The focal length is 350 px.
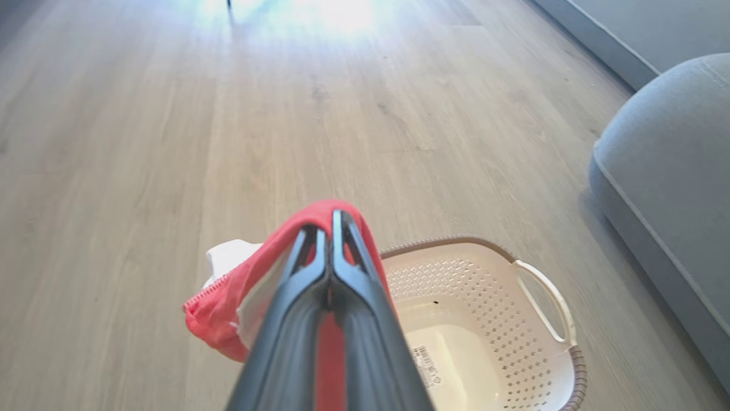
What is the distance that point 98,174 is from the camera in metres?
0.691

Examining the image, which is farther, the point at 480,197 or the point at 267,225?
the point at 480,197

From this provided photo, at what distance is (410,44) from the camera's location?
110.9 centimetres

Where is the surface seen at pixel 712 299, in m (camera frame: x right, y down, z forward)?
(0.501, 0.135, 0.530)

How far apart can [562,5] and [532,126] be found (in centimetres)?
62.9

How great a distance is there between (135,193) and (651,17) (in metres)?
1.359

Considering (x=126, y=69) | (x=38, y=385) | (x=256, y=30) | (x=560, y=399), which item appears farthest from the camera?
(x=256, y=30)

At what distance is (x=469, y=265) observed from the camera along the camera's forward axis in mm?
545

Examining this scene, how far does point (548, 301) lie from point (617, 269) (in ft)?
0.592

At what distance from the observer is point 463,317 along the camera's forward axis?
0.592 metres

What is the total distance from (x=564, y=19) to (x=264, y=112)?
111.0 centimetres

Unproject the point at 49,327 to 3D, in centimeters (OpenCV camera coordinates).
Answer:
(-49.7, 19.4, 52.1)

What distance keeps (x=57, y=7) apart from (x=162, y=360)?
4.235 feet

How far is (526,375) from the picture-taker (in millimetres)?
500

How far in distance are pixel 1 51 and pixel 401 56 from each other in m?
1.198

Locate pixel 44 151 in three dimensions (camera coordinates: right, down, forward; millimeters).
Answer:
(-712, -117, 709)

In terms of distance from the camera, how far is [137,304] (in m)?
0.557

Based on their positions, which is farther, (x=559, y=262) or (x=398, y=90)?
(x=398, y=90)

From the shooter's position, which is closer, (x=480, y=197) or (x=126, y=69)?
(x=480, y=197)

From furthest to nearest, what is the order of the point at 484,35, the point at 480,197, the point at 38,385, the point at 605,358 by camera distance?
1. the point at 484,35
2. the point at 480,197
3. the point at 605,358
4. the point at 38,385

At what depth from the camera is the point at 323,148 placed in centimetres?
80.3

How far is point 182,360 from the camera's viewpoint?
0.520 metres

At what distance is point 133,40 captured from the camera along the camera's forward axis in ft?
3.199
